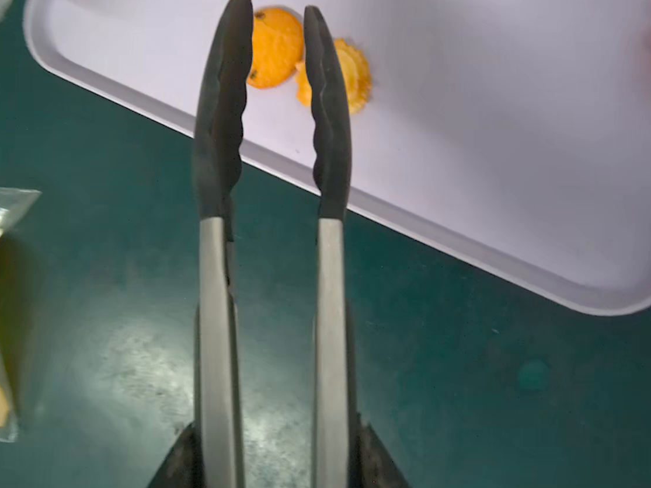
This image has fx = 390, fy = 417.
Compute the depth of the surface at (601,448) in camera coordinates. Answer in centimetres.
21.2
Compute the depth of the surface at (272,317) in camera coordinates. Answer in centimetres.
22.6
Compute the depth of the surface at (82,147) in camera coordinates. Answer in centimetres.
23.8
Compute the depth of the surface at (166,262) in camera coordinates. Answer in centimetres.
23.3
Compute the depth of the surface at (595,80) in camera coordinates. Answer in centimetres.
21.0
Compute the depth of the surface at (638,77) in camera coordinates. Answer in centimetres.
20.9
